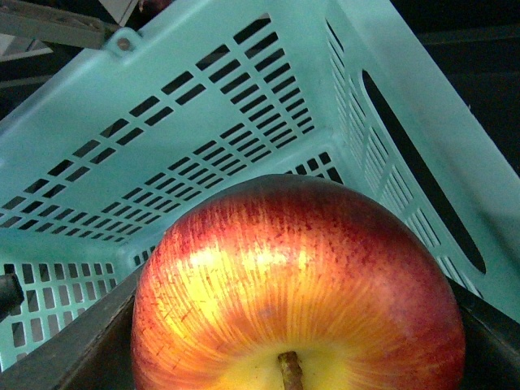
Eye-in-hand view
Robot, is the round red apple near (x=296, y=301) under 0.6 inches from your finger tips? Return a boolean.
False
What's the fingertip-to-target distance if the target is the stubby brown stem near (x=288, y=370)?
37 millimetres
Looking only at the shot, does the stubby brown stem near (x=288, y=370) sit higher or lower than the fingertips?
Lower
